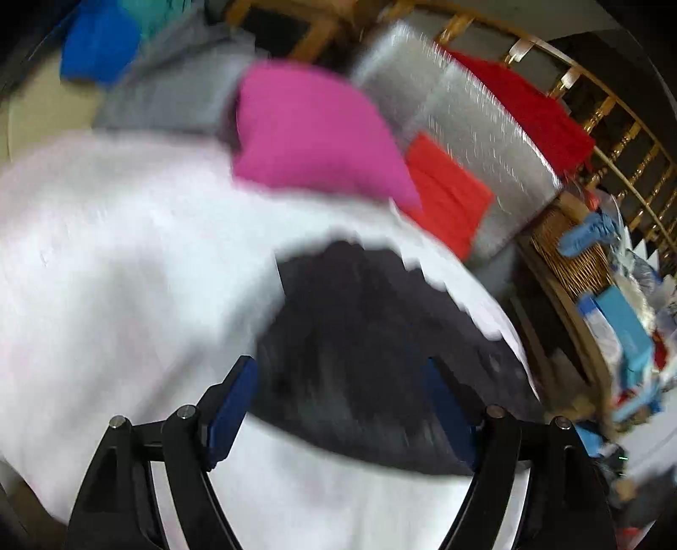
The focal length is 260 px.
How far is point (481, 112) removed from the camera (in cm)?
70.3

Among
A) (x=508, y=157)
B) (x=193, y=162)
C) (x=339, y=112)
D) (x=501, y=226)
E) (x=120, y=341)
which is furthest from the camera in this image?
(x=501, y=226)

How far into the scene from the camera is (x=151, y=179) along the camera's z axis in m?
0.265

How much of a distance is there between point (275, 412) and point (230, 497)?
79mm

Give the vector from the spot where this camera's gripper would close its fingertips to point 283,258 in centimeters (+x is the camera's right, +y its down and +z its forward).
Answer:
(-6.7, -7.3, 18.4)

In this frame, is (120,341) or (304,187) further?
(304,187)

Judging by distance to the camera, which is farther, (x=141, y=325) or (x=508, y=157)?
(x=508, y=157)

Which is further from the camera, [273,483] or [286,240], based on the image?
[286,240]

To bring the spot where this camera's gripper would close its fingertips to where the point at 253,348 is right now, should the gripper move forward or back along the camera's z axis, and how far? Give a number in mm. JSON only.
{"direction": "forward", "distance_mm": 86}

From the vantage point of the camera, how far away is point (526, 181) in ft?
2.649

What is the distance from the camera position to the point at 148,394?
0.140m

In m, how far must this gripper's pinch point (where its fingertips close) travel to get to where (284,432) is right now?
0.102

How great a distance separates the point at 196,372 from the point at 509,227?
1.229 m

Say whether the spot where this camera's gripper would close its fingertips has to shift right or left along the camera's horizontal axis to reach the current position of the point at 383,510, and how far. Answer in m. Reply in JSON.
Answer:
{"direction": "right", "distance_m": 0.042}

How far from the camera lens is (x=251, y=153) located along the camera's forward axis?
350 millimetres

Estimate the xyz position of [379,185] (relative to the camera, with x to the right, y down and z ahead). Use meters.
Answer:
(0.079, -0.198, 0.464)

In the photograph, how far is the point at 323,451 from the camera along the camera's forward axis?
0.185 metres

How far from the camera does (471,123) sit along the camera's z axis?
2.447 ft

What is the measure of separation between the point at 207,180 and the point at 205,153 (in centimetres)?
10.0

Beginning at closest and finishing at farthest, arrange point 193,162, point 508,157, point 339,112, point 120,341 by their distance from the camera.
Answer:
point 120,341 < point 193,162 < point 339,112 < point 508,157

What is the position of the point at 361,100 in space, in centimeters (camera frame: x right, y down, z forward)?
(5.6, -44.4, 48.9)

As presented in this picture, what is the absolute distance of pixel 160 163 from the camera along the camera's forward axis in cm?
29.4

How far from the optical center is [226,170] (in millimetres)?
374

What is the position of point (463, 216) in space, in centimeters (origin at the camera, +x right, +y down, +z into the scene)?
(46.0, -26.7, 84.5)

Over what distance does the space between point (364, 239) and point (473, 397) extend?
0.419 meters

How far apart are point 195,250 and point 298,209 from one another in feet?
0.699

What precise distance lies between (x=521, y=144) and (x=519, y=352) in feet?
2.622
